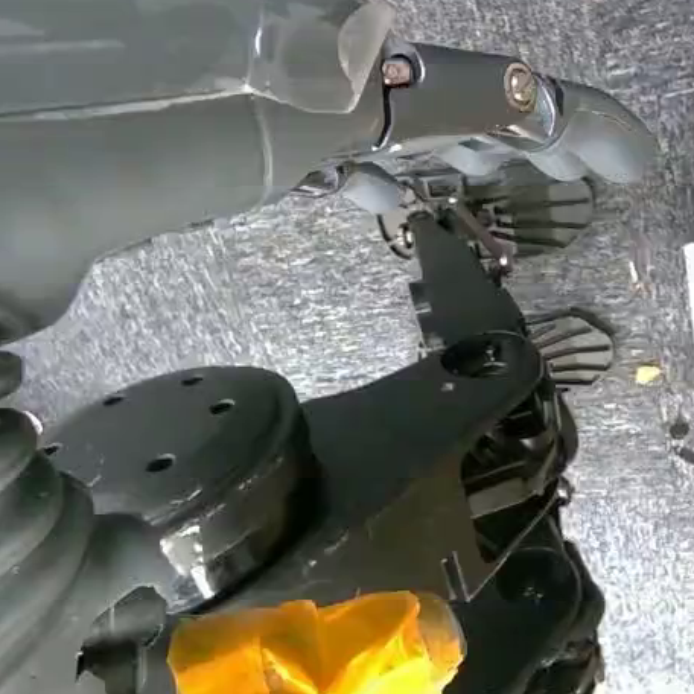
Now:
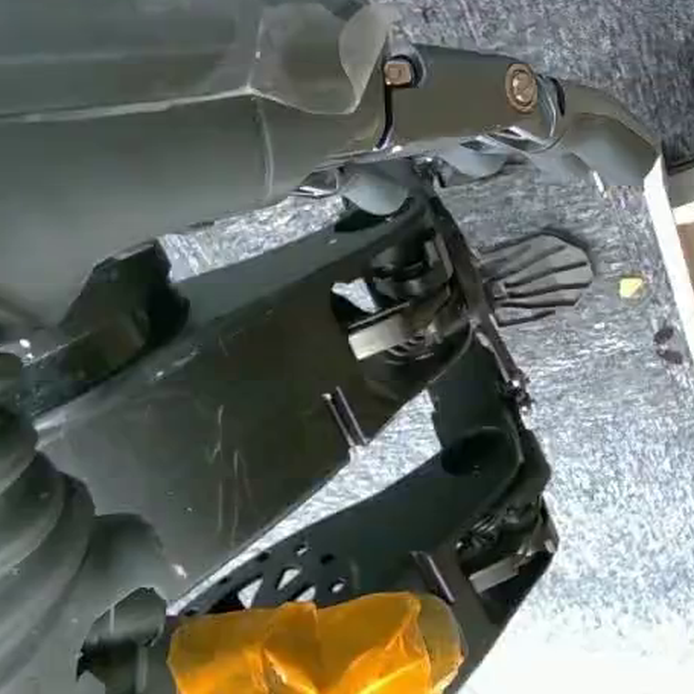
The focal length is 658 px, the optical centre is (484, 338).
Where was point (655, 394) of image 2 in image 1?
[653, 477]
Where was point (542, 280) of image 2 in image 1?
[564, 358]
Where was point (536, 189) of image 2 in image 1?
[570, 270]
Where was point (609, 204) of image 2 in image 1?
[640, 294]
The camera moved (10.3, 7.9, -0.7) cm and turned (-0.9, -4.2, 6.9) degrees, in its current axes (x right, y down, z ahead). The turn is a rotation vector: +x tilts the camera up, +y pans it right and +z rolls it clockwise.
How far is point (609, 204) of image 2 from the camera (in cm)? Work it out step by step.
Same point in image 1: (640, 294)
Lens distortion: small
Without the rotation = (640, 294) rotated by (0.9, 4.2, -6.9) degrees = (685, 261)
Shift in x = 685 - 609 = 76 px
Pixels from centre = 685 - 484 = 201 px
Depth = (focal length * move right - pixels from centre * move ahead) / shift = (658 * 10.3 - 201 * (-0.7)) / 76 = (6777.4 - (-140.7)) / 76 = 6918.1 / 76 = 91.0 cm
